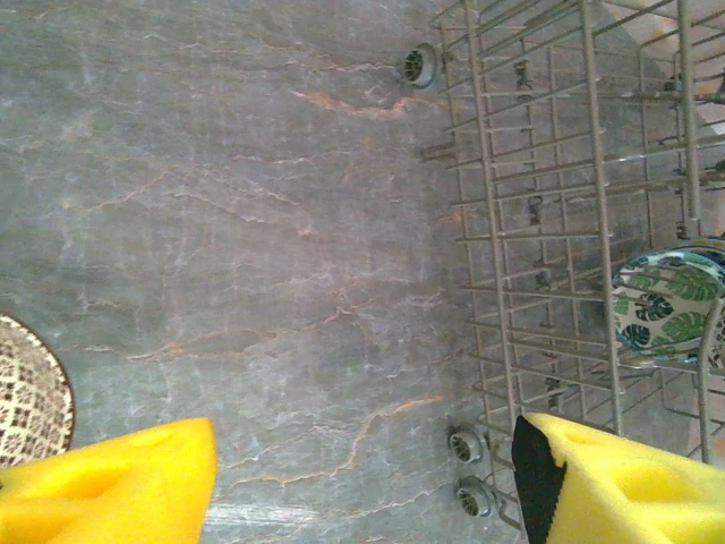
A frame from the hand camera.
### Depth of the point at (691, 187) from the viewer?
roughly 22.9 centimeters

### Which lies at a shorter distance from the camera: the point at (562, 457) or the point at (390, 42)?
the point at (562, 457)

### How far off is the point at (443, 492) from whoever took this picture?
roughly 40.8 centimeters

